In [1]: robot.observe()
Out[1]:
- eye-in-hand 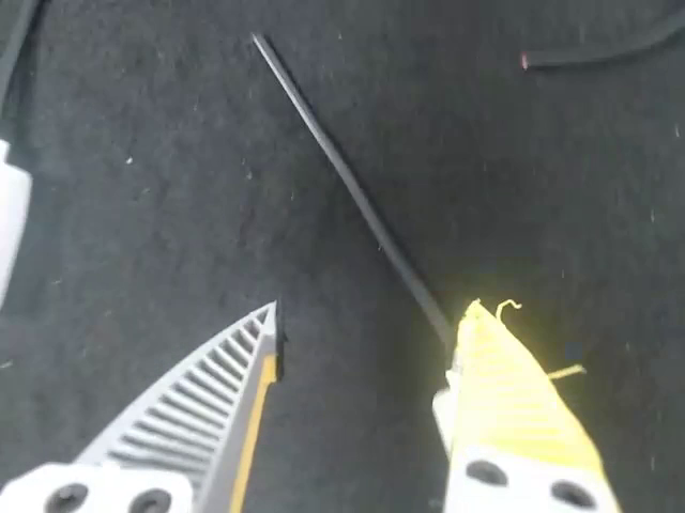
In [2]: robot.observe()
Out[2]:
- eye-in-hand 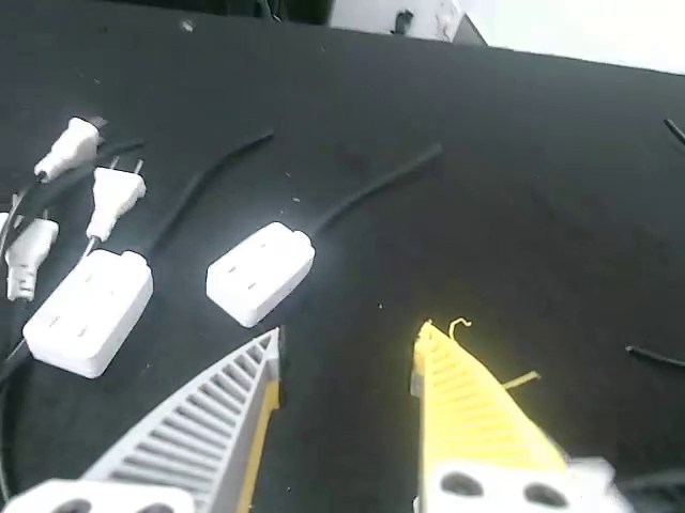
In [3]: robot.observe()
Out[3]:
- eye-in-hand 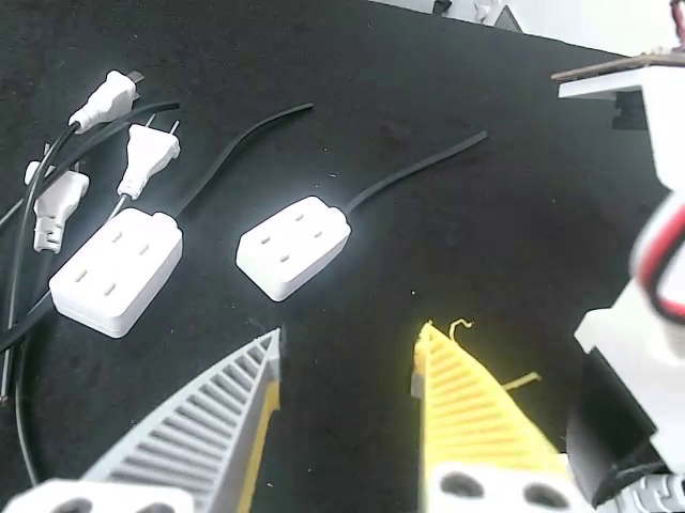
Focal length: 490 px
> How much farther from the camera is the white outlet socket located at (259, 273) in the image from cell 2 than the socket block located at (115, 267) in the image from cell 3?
3.5 centimeters.
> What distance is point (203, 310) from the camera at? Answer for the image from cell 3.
20.8 centimeters.
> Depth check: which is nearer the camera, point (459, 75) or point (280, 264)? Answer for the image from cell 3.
Point (280, 264).
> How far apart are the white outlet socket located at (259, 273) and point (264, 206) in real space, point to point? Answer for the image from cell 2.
6.4 centimeters.
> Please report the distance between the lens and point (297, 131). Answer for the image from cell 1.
17.5 centimeters.
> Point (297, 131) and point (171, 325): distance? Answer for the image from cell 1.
8.1 centimeters.
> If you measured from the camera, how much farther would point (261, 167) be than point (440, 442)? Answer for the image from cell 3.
17.5 centimeters.
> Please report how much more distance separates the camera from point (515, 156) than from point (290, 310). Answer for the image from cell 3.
10.4 centimeters.
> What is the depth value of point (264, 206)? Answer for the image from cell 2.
27.4 centimeters.
